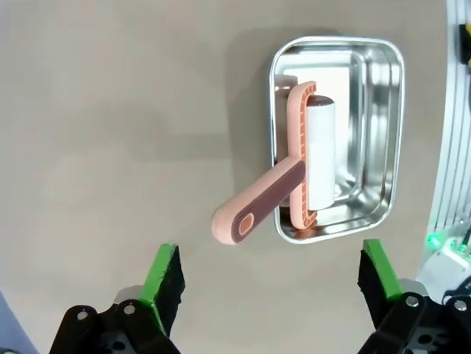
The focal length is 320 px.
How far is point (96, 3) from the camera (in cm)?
23.4
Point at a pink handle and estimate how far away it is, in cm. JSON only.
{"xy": [237, 217], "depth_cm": 18.6}
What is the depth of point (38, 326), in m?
0.31
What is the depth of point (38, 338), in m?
0.32
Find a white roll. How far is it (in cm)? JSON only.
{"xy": [321, 115], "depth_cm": 27.2}
